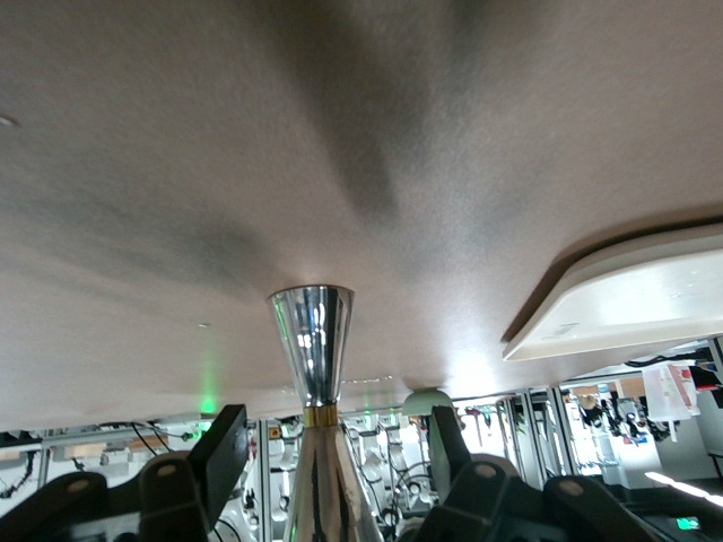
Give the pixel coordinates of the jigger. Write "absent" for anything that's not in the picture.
<314, 372>

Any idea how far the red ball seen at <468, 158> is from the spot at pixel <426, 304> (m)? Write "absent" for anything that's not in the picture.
absent

